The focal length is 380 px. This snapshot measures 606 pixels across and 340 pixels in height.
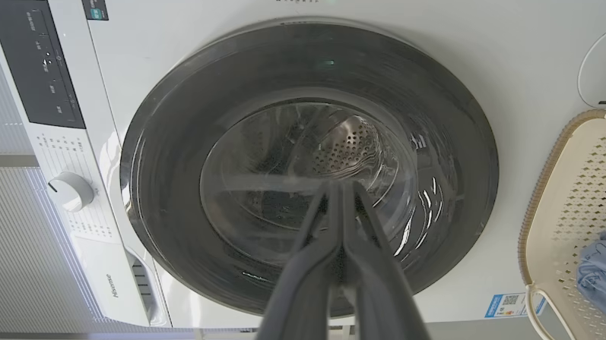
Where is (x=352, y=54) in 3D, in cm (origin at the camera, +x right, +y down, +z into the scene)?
(4.7, -11.2, 35.4)

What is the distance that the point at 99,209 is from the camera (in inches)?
21.59

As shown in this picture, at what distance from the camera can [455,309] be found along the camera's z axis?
65.7 cm

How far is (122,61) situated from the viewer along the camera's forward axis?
41.7cm

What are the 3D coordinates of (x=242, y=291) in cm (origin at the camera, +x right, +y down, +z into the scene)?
(-9.0, 17.9, 59.1)

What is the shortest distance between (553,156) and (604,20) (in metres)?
0.17

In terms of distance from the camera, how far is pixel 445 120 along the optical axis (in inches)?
15.86

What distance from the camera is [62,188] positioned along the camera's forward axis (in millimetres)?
511

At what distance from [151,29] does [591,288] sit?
24.64 inches

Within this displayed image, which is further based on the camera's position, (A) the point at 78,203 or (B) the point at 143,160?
(A) the point at 78,203

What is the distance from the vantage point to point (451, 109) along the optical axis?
1.290 ft

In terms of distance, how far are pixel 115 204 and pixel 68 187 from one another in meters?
0.06

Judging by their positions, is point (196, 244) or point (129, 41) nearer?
point (129, 41)

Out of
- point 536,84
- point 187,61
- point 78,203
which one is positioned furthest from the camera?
point 78,203

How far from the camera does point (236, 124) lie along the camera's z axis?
43.8 centimetres

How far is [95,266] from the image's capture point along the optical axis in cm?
61.7

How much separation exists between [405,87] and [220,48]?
0.19 metres

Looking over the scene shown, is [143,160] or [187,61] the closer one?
[187,61]

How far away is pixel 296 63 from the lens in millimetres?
361

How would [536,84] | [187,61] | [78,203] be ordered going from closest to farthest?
[187,61], [536,84], [78,203]

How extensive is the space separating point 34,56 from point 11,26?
0.121ft

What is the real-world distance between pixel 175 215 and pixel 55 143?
175 mm

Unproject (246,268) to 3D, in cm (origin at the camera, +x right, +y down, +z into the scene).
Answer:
(-8.4, 14.5, 58.8)
